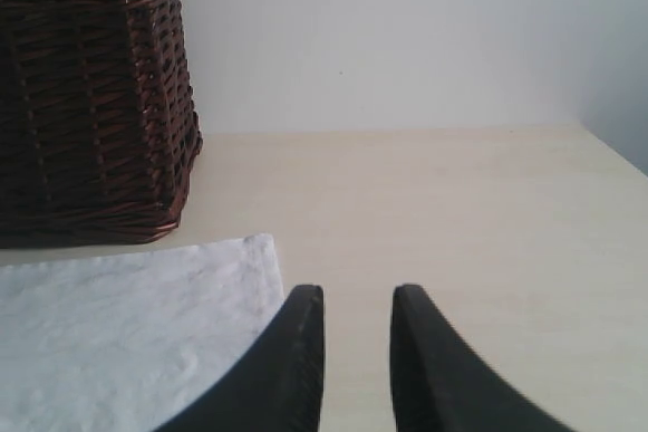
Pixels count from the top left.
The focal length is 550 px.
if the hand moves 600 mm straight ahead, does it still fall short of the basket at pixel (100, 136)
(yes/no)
no
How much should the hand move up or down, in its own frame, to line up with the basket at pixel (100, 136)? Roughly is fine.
down by 5 cm
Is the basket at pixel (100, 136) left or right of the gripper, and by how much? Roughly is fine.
left by 19 cm
